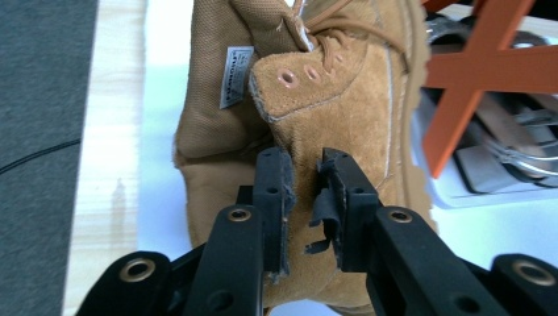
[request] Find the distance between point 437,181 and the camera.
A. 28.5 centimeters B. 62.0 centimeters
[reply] A.
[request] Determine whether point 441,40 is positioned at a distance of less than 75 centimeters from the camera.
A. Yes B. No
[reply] A.
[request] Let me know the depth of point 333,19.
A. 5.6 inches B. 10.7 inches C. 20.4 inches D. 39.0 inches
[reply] A.
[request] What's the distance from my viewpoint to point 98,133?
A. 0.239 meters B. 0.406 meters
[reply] A.
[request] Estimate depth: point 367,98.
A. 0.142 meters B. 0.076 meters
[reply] A.
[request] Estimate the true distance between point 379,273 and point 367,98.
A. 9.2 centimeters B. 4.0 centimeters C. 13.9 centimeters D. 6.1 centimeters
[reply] A.
